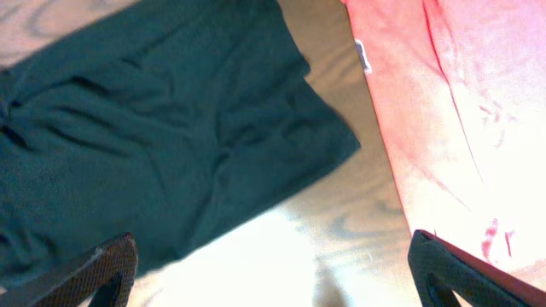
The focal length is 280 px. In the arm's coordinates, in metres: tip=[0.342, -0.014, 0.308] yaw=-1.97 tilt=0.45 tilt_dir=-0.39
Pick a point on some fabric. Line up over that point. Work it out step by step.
Fabric: at (171, 129)
Going straight down, the gripper lands at: (271, 179)
Gap right in the picture ~ -0.149 m
Gap up in the picture ~ 0.074 m
Picture right, in the arm's axes = (cos(yaw), sin(yaw)) = (cos(-1.97), sin(-1.97)) = (-0.389, -0.921)
Picture up, in the arm's axes = (-sin(yaw), cos(yaw)) = (0.921, -0.389)
Move = gap right * picture right + gap up * picture up = -0.149 * (-0.389, -0.921) + 0.074 * (0.921, -0.389) = (0.126, 0.108) m
Target = tip + move = (0.342, -0.014) + (0.126, 0.108) = (0.468, 0.094) m
Length of the move = sqrt(0.126**2 + 0.108**2) = 0.166 m
Lined up before the move (within 0.02 m)? 0.166 >= 0.02, so no
